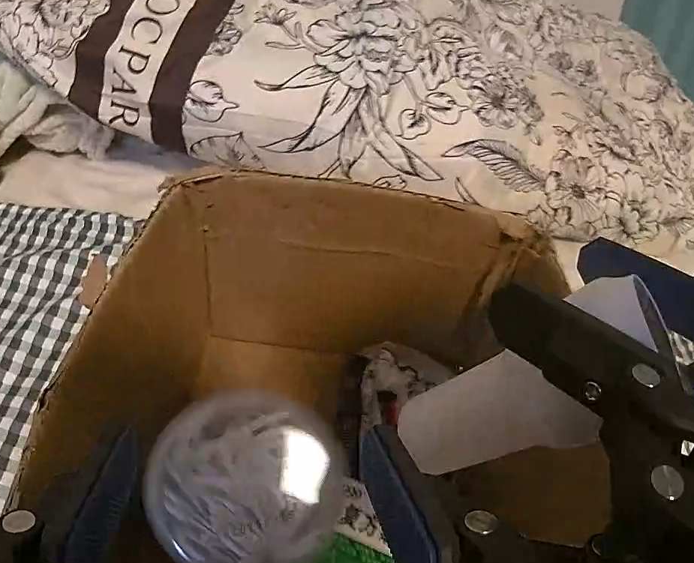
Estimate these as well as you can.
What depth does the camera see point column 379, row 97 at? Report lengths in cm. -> Maybe 44.5 centimeters.
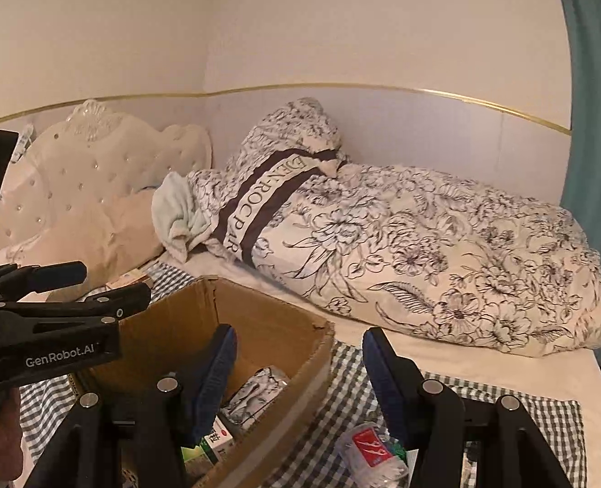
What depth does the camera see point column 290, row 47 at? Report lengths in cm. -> Maybe 124.6 centimeters.
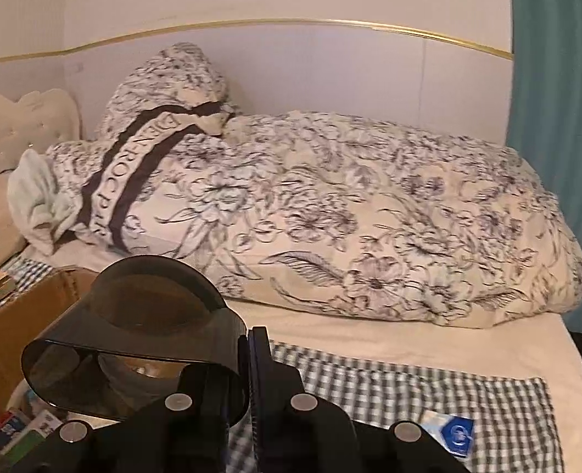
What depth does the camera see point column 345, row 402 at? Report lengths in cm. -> Maybe 40.3 centimeters.
